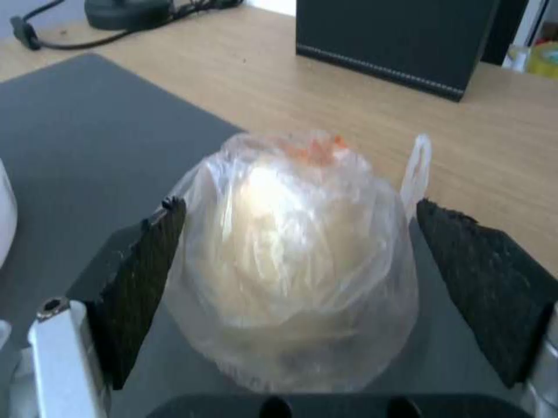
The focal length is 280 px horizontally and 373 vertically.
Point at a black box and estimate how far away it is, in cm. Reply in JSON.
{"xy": [419, 44], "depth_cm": 28.2}
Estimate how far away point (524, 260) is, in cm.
8.1
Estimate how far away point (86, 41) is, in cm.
40.0
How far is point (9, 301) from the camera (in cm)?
15.0
